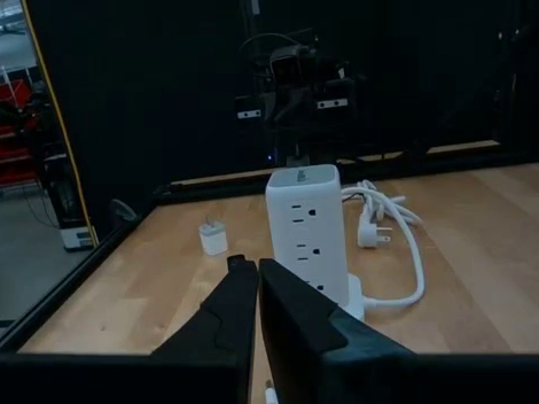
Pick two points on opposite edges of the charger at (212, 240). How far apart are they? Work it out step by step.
True size ≈ 5.4 cm
Endpoints: (210, 220), (215, 255)
Apparent size = √((215 - 210)² + (255 - 220)²) = 35 px
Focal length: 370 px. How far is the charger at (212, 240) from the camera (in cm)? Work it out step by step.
Distance = focal length × true size / apparent size = 370 × 5.4 / 35 = 57.1 cm
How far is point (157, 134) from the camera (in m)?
1.445
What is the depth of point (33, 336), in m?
0.441
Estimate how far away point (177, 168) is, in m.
1.459
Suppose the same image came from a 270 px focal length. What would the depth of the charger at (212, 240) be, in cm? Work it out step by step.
Distance = focal length × true size / apparent size = 270 × 5.4 / 35 = 41.7 cm
